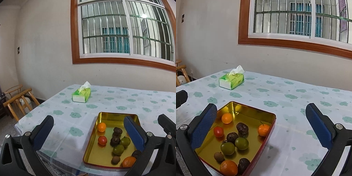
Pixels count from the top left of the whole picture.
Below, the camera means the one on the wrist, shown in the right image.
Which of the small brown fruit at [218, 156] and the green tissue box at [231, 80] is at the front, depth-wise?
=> The small brown fruit.
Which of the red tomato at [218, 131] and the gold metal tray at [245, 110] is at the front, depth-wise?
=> The red tomato.
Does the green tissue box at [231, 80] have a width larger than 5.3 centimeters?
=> yep
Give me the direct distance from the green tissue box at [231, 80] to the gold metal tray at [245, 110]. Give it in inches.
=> 9.5 inches or so.
